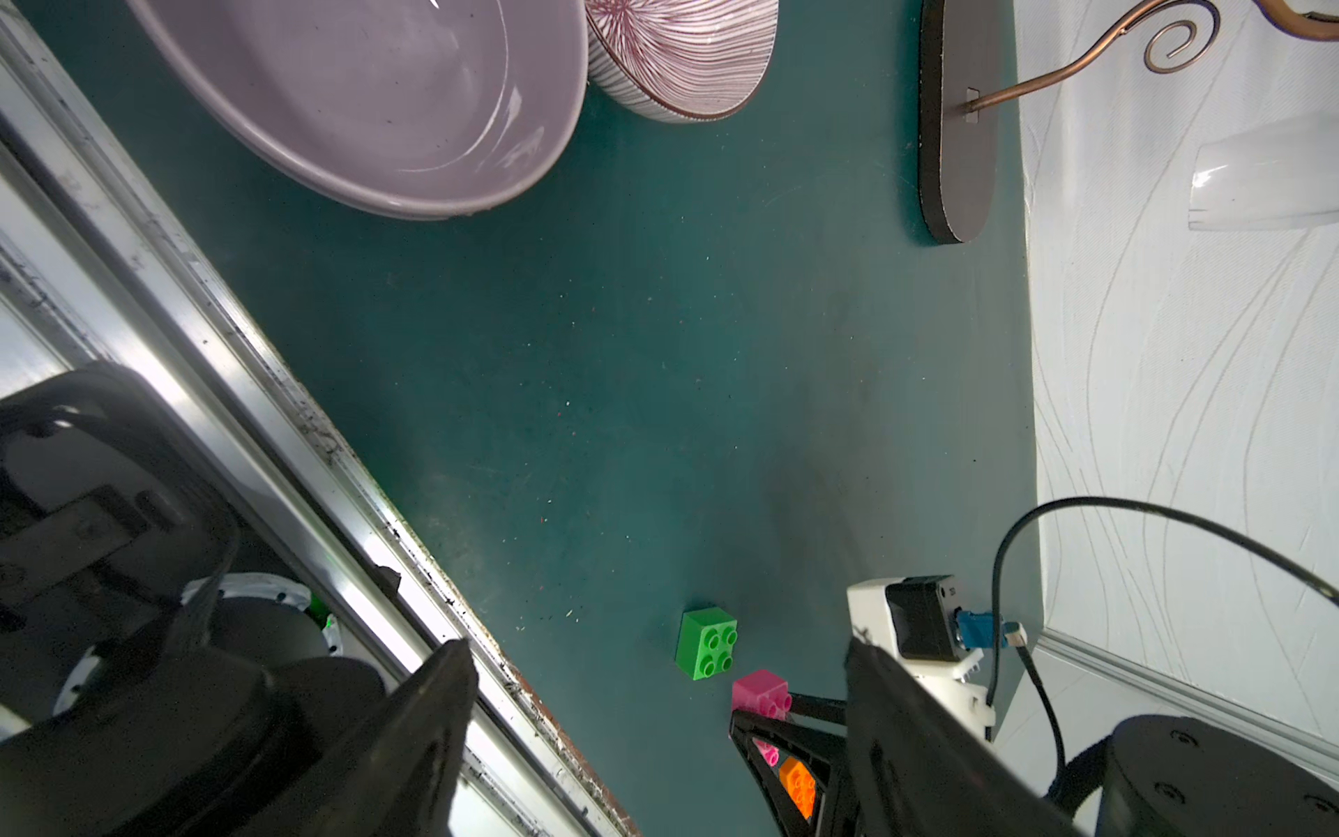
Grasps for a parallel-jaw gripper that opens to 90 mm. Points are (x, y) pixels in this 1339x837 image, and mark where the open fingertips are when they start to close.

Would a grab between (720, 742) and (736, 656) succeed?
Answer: No

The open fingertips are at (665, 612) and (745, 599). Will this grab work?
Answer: No

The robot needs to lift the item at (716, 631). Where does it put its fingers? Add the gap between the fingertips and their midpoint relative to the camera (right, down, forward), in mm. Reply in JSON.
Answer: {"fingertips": [[696, 697], [720, 583]], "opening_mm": 71, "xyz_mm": [30, 146, 310]}

